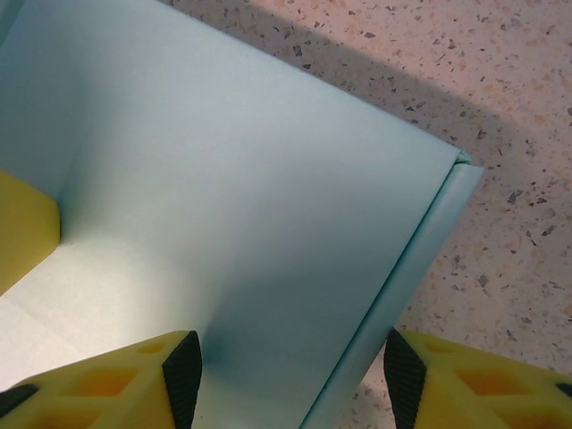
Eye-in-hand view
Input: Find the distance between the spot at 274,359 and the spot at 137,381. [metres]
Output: 0.041 m
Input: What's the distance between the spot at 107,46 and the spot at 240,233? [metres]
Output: 0.073 m
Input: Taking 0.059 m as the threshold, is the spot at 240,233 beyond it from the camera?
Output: Yes
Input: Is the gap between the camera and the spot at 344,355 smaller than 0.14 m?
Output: Yes
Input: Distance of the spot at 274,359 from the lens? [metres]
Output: 0.096 m
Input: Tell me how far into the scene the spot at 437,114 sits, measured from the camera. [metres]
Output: 0.130 m
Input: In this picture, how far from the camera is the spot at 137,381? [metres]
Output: 0.065 m
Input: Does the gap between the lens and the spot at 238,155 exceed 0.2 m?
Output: No
